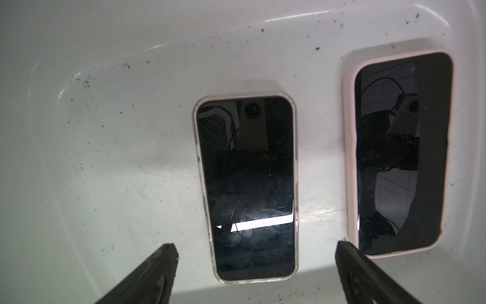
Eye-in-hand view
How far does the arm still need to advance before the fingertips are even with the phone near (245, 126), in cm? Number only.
5.9
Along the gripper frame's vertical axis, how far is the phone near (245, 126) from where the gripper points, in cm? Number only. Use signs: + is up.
4.7
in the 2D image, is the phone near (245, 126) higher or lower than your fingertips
higher
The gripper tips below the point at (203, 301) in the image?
no
